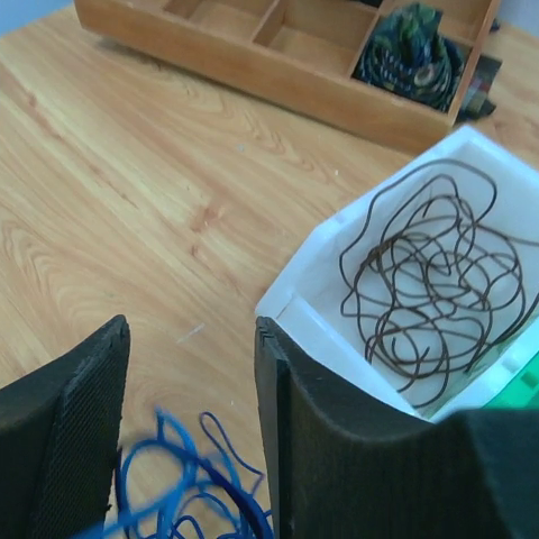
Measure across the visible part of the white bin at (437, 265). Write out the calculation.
Real span ≈ 11.8 cm
Endpoints: (364, 195), (532, 356)
Span in pixels = √((532 - 364)² + (356 - 195)²) = 233 px
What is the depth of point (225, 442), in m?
0.285
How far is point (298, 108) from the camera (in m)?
0.425
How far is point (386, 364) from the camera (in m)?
0.304
